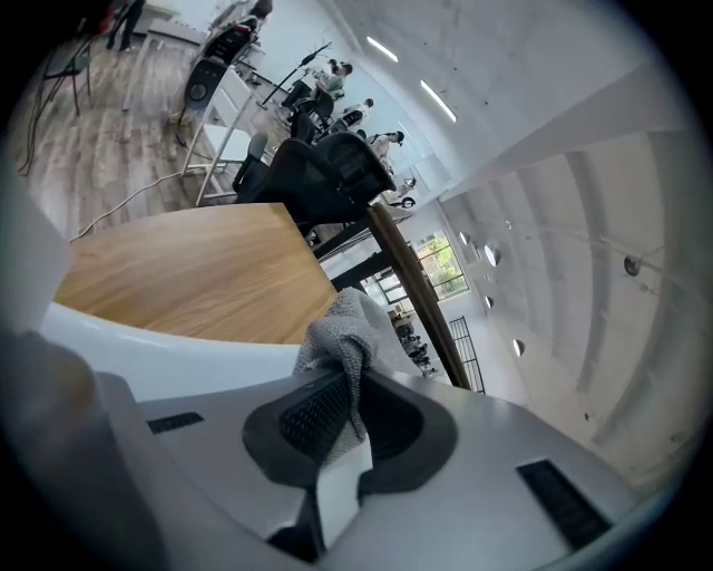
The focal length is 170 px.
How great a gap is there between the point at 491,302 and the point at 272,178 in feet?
24.86

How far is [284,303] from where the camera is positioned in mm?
404

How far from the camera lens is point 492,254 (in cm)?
303.7

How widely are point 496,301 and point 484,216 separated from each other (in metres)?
3.30

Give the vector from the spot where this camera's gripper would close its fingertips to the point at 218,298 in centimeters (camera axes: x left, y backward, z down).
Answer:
(25.7, -16.6, -2.5)

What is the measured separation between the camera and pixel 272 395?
0.202 ft

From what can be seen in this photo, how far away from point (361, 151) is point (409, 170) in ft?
15.99

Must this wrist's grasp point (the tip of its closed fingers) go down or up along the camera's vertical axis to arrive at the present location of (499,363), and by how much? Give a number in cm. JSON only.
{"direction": "down", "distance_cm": 263.1}

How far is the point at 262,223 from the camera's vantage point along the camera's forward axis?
43.4 centimetres

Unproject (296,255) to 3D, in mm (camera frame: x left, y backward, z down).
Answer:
(185, -510, -87)

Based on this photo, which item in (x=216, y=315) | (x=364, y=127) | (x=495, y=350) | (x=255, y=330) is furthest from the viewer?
(x=495, y=350)

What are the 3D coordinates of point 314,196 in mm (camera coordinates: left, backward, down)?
(177, -669, -374)

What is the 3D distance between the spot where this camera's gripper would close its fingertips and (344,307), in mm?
38

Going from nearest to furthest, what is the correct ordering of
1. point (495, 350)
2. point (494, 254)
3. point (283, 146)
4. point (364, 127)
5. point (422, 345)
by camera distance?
point (283, 146)
point (494, 254)
point (364, 127)
point (495, 350)
point (422, 345)

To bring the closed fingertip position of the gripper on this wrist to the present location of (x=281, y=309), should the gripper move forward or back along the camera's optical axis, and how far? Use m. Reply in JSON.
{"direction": "forward", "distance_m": 0.283}

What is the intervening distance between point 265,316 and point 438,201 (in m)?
6.77

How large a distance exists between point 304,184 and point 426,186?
192.49 inches

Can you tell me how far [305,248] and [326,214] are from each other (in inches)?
13.87

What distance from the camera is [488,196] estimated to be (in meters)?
3.67

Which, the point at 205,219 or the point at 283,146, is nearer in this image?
the point at 205,219

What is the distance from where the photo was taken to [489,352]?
16.143ft

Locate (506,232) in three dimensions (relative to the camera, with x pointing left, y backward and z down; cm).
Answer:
(-425.3, -371.5, -144.4)

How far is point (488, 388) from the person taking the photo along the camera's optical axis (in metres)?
4.07

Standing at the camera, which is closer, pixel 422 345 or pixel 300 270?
pixel 300 270

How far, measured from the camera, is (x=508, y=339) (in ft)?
15.16

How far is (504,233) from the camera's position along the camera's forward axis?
3.82m
